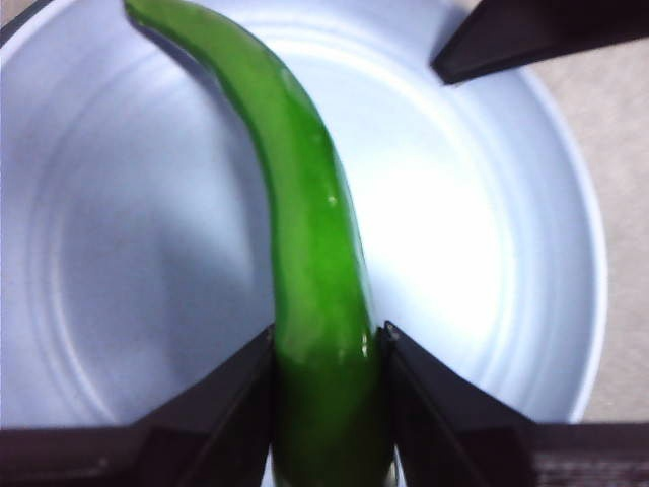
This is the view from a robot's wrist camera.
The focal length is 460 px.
If I'm looking through this camera, how far away is the surface at (263, 446)?
A) 4.3 in
B) 2.3 in
C) 1.2 in
D) 0.6 in
Answer: A
Is the surface at (621, 127) nearer to the camera than the surface at (204, 454), or the other way round?
A) the surface at (204, 454)
B) the surface at (621, 127)
Answer: A
Given the surface at (247, 471) and the surface at (453, 364), return the one farther from the camera.
A) the surface at (453, 364)
B) the surface at (247, 471)
Answer: A
Need the farther of the surface at (174, 233) and the surface at (263, 70) from the camera.
A) the surface at (174, 233)
B) the surface at (263, 70)
Answer: A
Let me check the distance from the surface at (247, 471) to the surface at (621, 127).
A) 33.8 in
B) 20.5 in
C) 12.5 in
Answer: C
Find the distance between the surface at (263, 446) and the surface at (263, 70).
A) 7.7 in
B) 4.2 in
Answer: B
